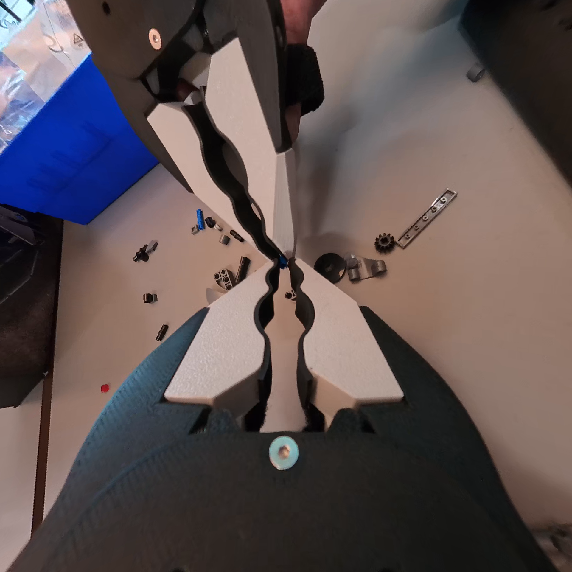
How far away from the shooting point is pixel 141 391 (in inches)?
2.55

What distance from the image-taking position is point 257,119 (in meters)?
0.103

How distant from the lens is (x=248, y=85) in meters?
0.096

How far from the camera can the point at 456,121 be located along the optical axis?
170 mm

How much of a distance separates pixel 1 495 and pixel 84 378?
0.599 feet

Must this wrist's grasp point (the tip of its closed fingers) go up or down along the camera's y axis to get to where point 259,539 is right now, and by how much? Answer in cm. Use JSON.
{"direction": "down", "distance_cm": 5.6}

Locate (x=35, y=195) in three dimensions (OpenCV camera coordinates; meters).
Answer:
(-0.279, -0.101, 0.267)

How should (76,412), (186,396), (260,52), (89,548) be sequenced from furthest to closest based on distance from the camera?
(76,412), (260,52), (186,396), (89,548)

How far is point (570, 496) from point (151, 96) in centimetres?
27.6

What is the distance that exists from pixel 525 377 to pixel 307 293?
0.130m

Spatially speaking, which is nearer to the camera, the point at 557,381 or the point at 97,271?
the point at 557,381

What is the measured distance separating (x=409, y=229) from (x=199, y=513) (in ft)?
0.582

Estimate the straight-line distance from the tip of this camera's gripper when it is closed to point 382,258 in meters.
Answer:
0.071

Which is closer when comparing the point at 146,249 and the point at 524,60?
the point at 524,60

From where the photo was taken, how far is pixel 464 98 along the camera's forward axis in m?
0.171

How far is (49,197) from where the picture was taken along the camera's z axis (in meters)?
0.276

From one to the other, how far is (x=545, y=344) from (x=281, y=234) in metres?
0.154

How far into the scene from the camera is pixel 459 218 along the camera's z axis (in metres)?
0.157

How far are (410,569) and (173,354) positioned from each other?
0.070 metres

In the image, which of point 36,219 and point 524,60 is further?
point 36,219

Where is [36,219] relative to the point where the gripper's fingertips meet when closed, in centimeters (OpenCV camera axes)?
(-34.4, -7.6, 17.9)

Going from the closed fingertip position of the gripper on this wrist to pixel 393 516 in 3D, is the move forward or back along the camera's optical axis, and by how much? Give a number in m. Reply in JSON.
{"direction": "back", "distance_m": 0.111}

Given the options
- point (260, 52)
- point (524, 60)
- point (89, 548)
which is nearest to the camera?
point (89, 548)

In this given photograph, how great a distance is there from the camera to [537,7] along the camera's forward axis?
0.472 feet

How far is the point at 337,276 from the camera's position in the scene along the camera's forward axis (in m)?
0.177

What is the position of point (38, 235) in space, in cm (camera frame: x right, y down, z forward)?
(-33.9, -6.9, 32.8)

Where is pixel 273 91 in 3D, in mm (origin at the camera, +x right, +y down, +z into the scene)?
(-5, -76, 94)
